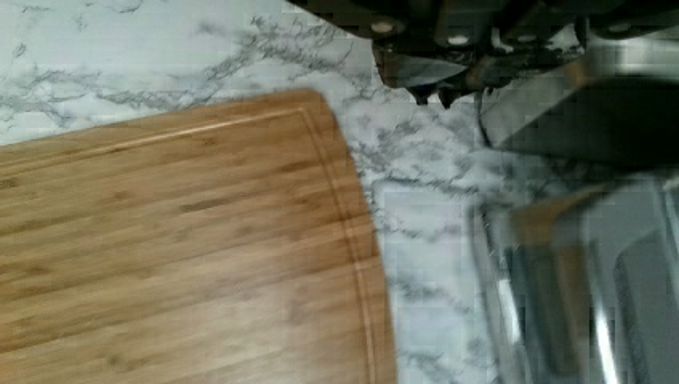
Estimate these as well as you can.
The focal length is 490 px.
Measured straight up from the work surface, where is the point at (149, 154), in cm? 1.9
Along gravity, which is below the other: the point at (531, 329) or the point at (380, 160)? point at (380, 160)
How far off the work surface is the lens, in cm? 43.3
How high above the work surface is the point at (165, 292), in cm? 1.8
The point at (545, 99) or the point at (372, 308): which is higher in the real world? point at (545, 99)
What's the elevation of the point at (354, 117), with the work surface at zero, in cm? 0.0
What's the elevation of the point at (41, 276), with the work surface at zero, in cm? 1.8
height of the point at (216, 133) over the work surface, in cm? 1.9
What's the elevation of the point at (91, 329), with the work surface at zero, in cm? 1.8
